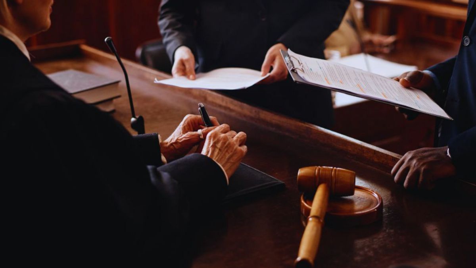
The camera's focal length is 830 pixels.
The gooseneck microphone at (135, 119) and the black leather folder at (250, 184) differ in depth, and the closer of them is the black leather folder.
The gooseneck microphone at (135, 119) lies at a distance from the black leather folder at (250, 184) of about 484 millimeters.
